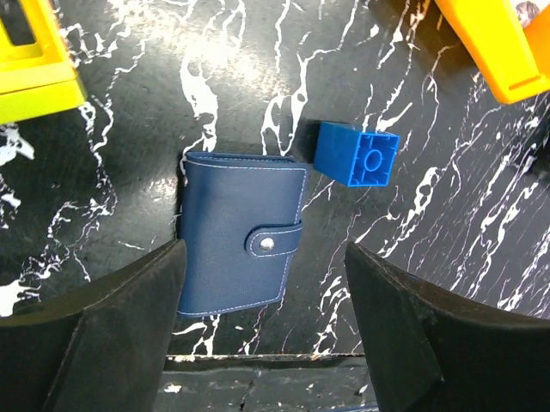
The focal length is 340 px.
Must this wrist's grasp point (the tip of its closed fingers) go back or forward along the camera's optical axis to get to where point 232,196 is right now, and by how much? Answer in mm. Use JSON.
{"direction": "forward", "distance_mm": 44}

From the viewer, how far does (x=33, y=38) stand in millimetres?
140

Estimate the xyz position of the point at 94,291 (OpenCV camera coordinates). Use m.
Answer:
(-0.046, 0.022, 0.088)

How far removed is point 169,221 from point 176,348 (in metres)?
0.101

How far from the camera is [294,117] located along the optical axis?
0.212 metres

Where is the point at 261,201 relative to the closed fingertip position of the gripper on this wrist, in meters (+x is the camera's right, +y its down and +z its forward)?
(-0.002, -0.023, 0.054)

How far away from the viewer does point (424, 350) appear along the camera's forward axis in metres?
0.075

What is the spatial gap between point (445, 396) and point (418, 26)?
0.779 ft

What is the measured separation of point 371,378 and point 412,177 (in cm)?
21.0

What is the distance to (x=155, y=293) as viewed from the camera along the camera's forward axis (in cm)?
11.2

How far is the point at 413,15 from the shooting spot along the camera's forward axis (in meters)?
0.223

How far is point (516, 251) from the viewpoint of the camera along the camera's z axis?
43.3 centimetres

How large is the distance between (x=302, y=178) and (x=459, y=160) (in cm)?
18.1

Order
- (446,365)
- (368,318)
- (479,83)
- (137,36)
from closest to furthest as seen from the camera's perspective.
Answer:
1. (446,365)
2. (368,318)
3. (137,36)
4. (479,83)

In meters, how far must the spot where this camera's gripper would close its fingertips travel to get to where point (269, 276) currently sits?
0.085

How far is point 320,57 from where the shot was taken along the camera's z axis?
20.4 cm

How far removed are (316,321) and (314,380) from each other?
8.5cm

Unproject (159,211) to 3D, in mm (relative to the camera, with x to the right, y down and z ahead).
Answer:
(-64, 2, 196)

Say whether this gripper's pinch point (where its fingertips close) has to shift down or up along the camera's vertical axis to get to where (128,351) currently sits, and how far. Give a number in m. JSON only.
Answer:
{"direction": "down", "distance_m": 0.020}

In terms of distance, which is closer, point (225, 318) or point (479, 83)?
point (225, 318)

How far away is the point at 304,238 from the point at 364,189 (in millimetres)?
62

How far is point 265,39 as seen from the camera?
0.609ft

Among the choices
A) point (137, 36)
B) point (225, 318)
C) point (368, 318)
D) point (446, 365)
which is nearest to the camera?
point (446, 365)

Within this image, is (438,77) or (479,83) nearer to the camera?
(438,77)

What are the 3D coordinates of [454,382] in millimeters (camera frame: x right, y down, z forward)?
(37, 34, 66)

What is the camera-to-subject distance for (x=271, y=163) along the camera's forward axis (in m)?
0.198

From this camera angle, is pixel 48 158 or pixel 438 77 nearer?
pixel 48 158
